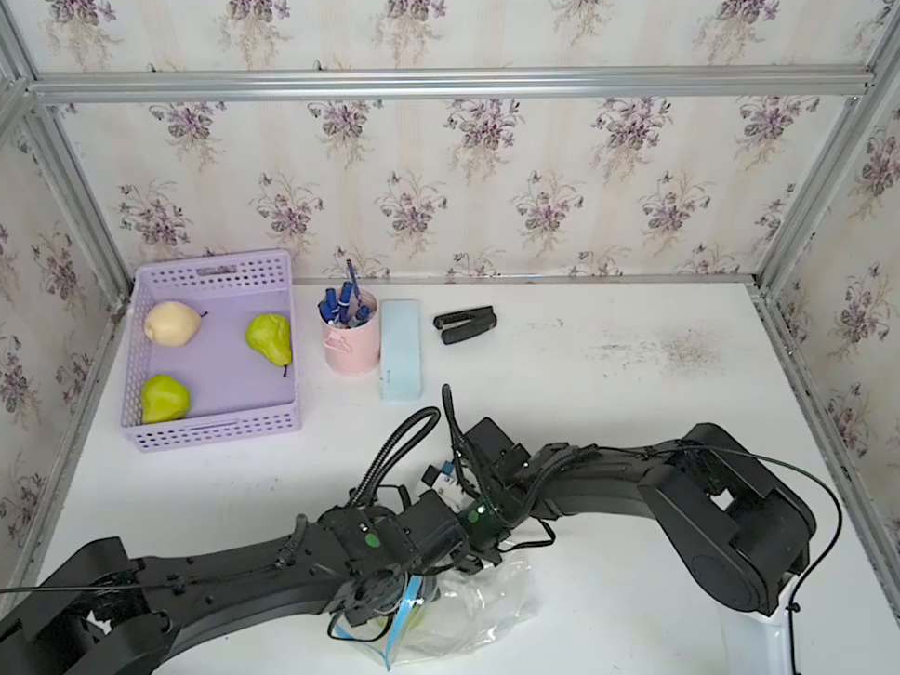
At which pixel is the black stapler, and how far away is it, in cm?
(466, 323), 113.4 cm
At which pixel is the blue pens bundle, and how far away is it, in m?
(347, 307), 1.074 m
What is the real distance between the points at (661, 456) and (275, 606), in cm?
33.8
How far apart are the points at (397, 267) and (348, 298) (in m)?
0.203
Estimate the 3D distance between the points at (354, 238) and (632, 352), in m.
0.517
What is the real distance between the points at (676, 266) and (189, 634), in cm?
108.1
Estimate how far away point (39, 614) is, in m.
0.449
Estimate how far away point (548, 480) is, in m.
0.697
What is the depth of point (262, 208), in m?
1.155
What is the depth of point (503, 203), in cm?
115.5
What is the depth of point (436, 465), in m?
0.929
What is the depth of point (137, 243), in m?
1.196
